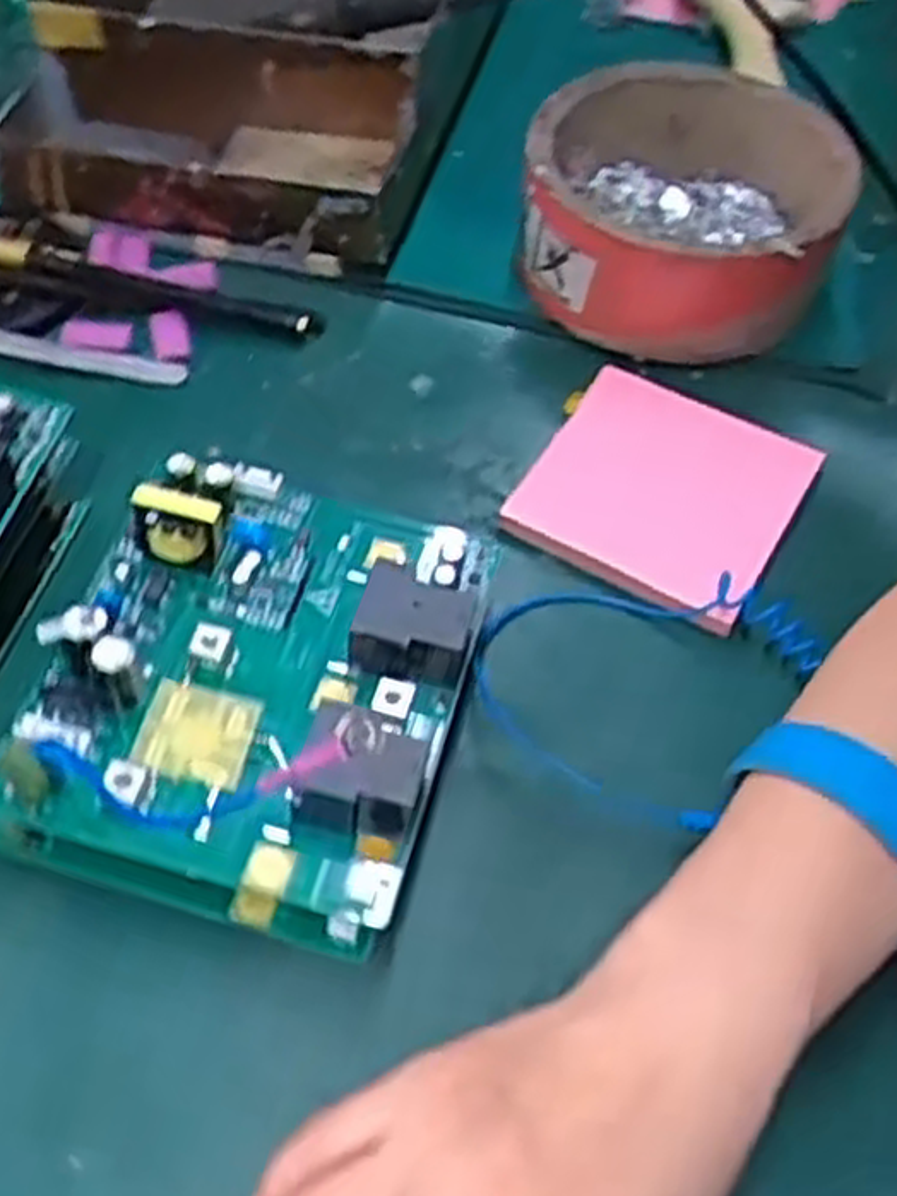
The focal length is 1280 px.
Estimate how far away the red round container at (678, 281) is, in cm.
52.1
